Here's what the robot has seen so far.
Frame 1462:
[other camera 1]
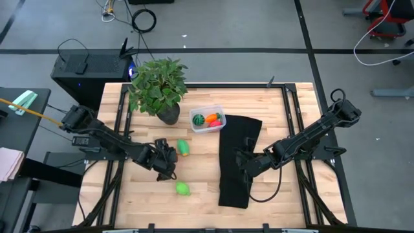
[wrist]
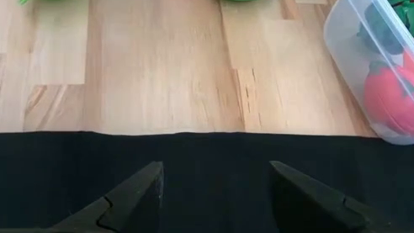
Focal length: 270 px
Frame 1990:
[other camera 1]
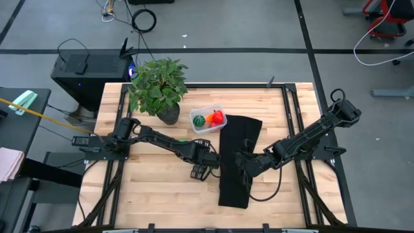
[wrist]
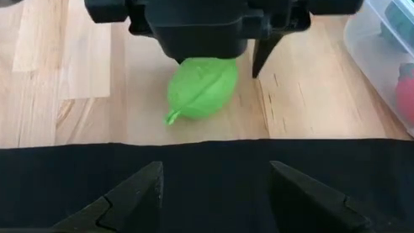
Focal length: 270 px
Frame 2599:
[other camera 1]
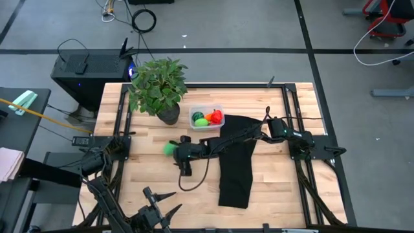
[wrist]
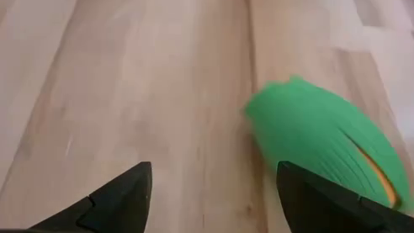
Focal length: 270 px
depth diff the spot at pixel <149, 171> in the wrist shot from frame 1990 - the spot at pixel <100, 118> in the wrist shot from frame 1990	-14.5 cm
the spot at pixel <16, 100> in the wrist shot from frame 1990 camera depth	23.5 cm
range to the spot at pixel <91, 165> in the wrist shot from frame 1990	19.6 cm
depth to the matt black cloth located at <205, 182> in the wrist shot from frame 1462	21.0 cm
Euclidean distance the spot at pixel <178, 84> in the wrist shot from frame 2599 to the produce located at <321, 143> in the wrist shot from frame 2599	9.5 cm
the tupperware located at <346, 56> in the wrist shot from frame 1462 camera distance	27.8 cm
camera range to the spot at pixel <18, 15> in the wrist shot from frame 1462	25.5 cm
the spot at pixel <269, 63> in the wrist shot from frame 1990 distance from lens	28.2 cm
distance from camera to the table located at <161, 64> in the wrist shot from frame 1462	26.0 cm
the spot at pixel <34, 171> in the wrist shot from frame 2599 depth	14.0 cm
